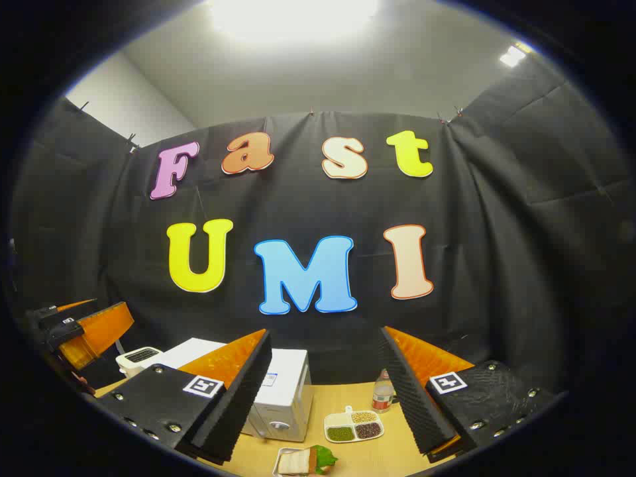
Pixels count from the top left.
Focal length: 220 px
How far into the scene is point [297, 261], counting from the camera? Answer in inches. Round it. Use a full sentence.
The camera sees point [297, 261] at a depth of 30 inches.
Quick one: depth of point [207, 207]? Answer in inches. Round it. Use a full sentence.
Point [207, 207] has a depth from the camera of 30 inches.
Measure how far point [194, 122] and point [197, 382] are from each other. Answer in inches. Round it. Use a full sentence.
The 3D distance between point [194, 122] and point [197, 382] comes to 106 inches.
